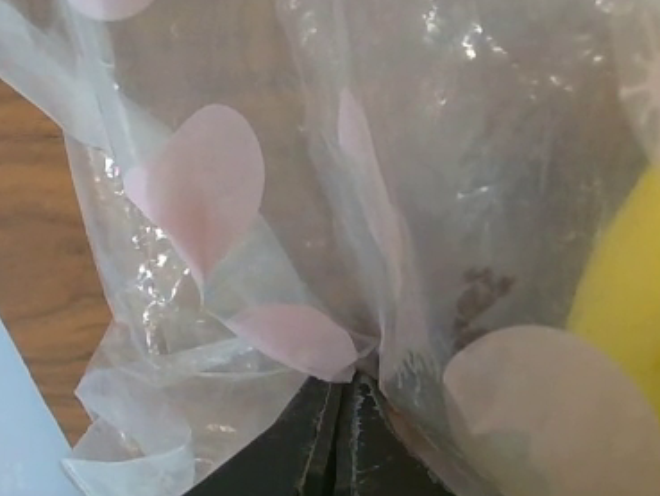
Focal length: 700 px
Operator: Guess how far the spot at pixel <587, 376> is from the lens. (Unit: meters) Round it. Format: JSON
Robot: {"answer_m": 0.10}
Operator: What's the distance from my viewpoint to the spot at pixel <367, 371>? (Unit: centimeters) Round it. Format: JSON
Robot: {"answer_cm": 14}
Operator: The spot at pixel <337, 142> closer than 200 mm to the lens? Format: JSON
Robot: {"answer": true}
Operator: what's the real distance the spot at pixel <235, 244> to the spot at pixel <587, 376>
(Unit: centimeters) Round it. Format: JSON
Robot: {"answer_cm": 7}
